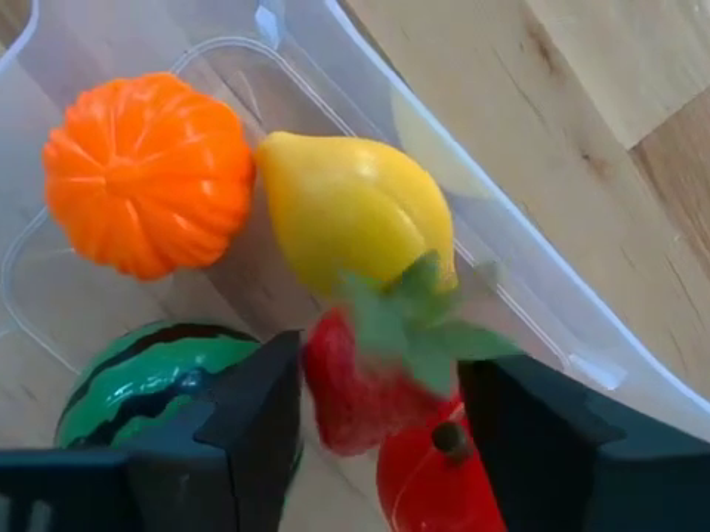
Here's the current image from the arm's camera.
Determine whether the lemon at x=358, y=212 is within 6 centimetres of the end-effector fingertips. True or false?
true
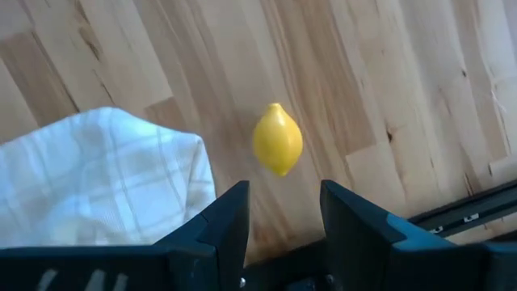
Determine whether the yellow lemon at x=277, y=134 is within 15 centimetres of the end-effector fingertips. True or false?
true
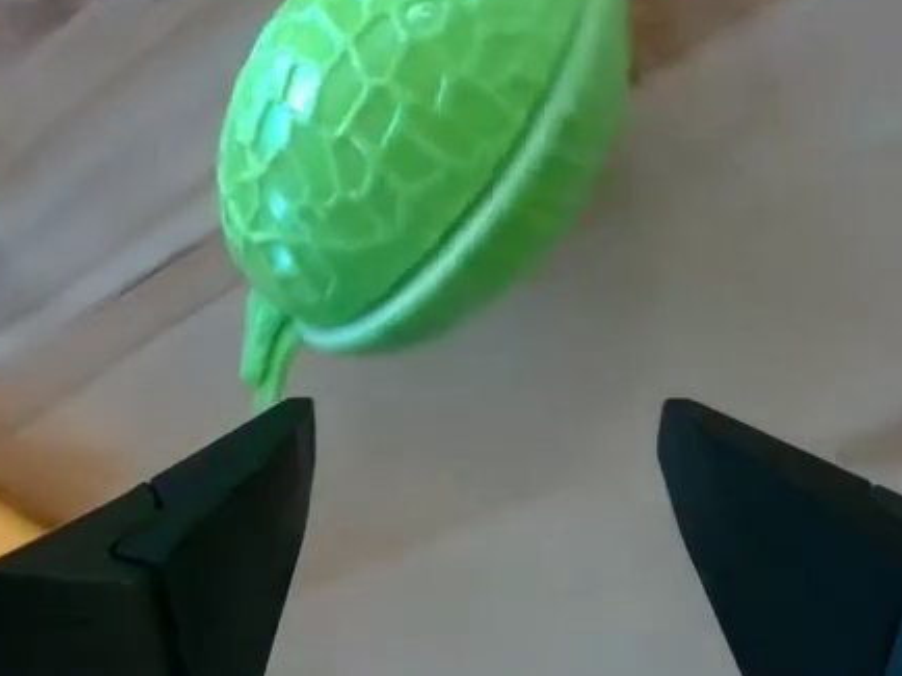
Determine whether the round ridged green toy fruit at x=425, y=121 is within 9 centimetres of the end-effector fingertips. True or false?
true
